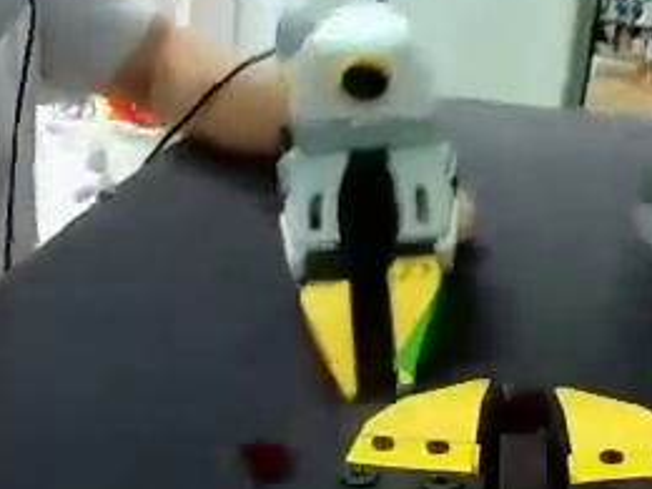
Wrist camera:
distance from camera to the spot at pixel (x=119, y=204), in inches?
13.6 inches

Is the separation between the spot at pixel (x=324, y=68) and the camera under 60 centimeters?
Yes

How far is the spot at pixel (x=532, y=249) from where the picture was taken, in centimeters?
30.9 centimeters

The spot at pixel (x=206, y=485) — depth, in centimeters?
16.7 centimeters

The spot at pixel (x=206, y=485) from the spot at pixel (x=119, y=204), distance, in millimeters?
227 millimeters

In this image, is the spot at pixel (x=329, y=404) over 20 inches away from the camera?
No

